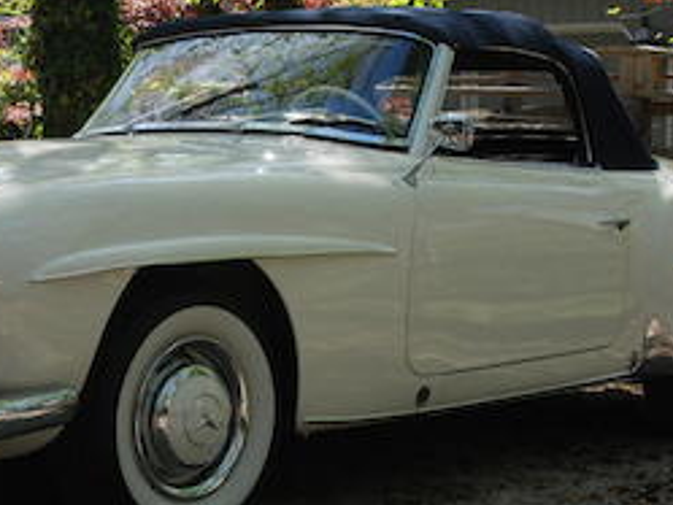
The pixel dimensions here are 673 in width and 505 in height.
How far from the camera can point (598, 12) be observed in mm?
22615

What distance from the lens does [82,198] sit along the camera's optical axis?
178 inches

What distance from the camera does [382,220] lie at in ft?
17.3

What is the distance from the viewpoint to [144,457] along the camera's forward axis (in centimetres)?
475

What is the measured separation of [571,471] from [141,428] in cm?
214

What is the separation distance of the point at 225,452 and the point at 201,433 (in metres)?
0.17

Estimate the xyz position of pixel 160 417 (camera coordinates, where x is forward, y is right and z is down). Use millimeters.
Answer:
(4735, -507, 476)

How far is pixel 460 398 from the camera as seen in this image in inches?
224

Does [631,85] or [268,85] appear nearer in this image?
[268,85]

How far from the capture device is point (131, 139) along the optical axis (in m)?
5.85

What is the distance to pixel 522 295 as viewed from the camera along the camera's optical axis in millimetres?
5858

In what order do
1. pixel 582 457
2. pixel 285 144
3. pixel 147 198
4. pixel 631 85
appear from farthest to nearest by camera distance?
pixel 631 85
pixel 582 457
pixel 285 144
pixel 147 198

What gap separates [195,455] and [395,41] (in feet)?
5.90

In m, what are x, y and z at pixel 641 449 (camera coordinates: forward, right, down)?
(6.78, 1.23, 0.80)

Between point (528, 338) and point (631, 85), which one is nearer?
point (528, 338)

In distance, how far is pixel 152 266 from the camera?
464 centimetres

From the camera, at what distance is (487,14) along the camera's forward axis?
6311mm

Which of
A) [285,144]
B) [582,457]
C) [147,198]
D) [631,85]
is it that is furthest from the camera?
[631,85]

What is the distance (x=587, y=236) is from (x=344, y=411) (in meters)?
1.42

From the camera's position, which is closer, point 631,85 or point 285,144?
point 285,144

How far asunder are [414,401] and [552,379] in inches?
31.9

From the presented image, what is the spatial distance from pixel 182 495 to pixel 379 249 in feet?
3.35

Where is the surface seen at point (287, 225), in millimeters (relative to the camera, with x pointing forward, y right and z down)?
(4966, -148, -82)
